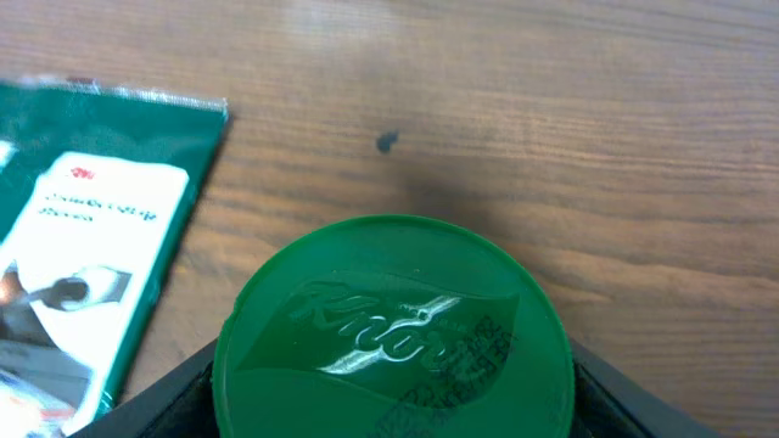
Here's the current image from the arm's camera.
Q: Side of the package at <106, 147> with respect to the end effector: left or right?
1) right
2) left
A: 2)
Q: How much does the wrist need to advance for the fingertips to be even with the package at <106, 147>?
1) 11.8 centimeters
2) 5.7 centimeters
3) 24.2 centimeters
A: 1)
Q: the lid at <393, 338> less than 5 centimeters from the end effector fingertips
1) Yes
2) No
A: 1)
